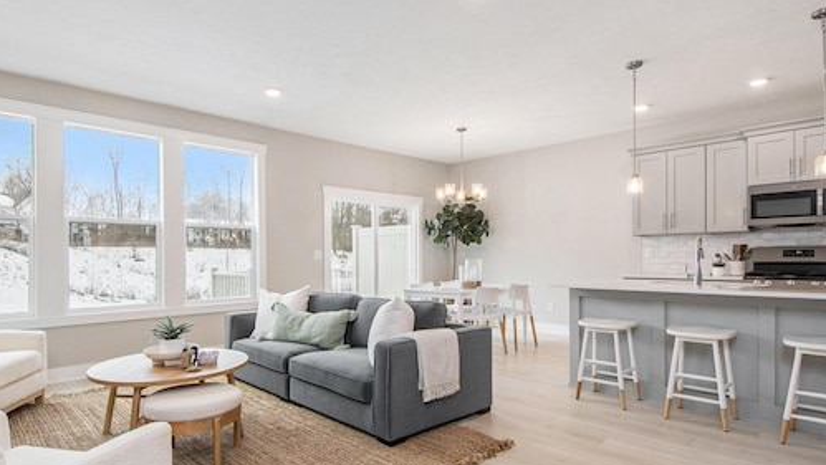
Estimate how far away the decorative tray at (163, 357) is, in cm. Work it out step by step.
Edge pixels: (143, 352), (182, 357)
Physical size ≈ 24.9 cm
Size in the image = √((182 - 143)² + (357 - 352)²) = 39 px
Focal length ≈ 470 px
Distance from the camera = focal length × physical size / size in the image = 470 × 24.9 / 39 = 300.1 cm
